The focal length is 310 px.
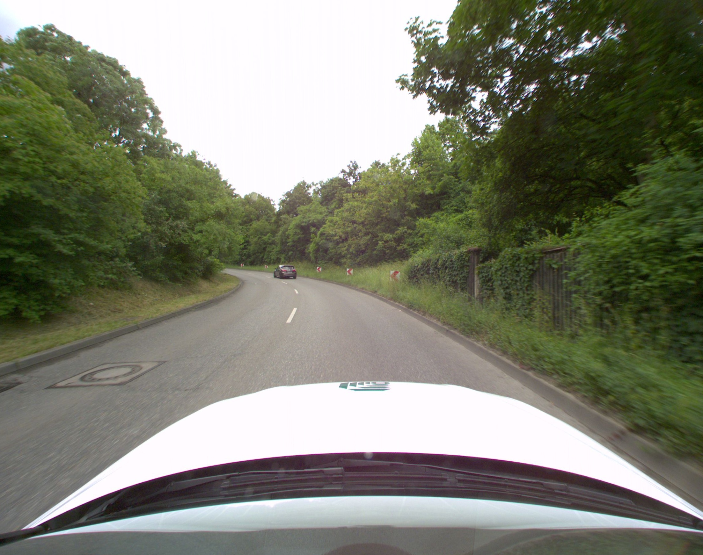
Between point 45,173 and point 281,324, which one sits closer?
point 45,173

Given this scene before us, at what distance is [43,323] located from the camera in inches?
286

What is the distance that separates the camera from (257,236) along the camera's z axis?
57.0m

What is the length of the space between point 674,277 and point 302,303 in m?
11.3

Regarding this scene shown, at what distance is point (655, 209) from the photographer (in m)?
3.41

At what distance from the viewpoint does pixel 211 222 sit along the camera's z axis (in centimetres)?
1558

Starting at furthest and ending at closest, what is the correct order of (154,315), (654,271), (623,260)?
(154,315) → (623,260) → (654,271)

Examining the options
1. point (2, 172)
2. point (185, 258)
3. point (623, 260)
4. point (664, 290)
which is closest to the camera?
point (664, 290)

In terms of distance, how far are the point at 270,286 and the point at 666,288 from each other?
71.6 feet

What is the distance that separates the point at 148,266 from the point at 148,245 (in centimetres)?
92

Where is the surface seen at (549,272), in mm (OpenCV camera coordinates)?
(3674, -90, 5650)

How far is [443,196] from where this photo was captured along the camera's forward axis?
23.8 m

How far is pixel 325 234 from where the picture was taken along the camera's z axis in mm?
40089

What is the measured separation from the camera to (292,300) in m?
14.1

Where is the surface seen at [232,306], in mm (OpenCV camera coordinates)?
(-4596, 1105, 12115)

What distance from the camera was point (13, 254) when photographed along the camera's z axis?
600 cm

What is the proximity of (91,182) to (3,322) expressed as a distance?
332 centimetres

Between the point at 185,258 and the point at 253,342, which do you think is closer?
the point at 253,342

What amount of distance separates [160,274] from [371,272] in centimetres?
1100

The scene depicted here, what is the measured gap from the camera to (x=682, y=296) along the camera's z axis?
10.7 ft

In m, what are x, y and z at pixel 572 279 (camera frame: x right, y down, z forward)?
(3.41, 0.03, 4.68)

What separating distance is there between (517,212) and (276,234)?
164ft
